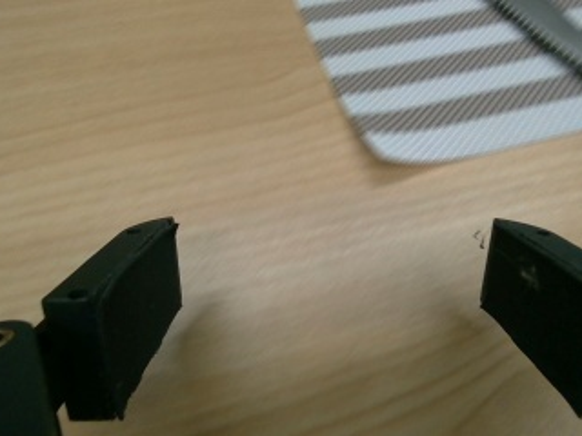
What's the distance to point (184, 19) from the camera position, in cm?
17.0 centimeters
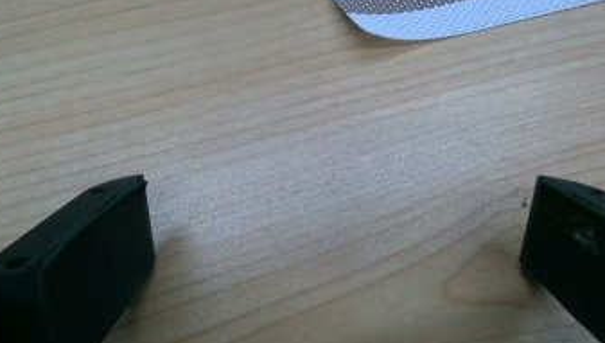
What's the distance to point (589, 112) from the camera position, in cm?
11.8 centimeters
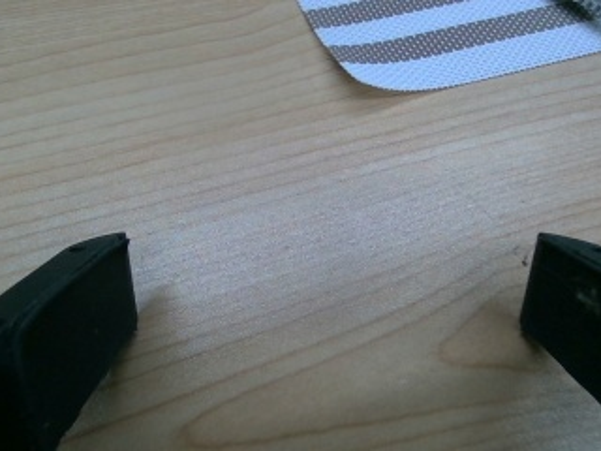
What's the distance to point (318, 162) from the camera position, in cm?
11.8 centimeters
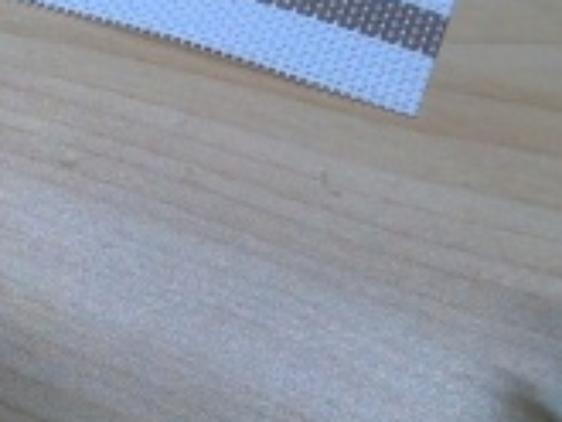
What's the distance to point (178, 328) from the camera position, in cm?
10.7 centimeters
